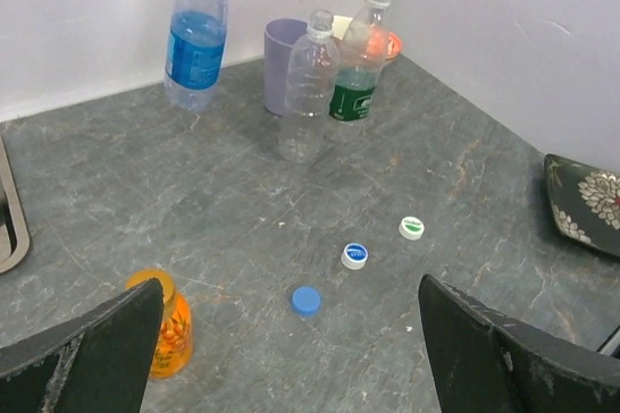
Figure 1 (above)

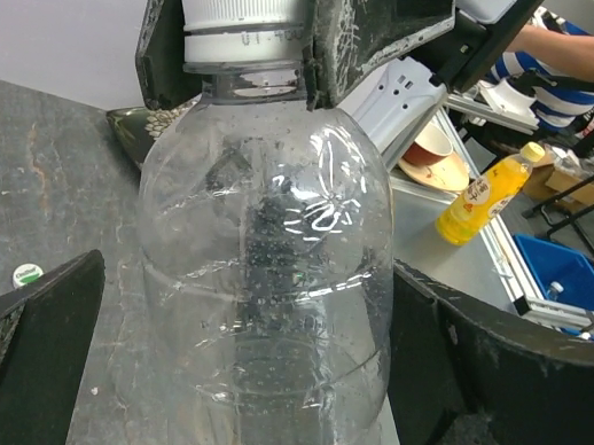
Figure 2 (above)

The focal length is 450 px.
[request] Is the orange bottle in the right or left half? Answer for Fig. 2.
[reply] Right
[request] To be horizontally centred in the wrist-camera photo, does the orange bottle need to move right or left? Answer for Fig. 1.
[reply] Right
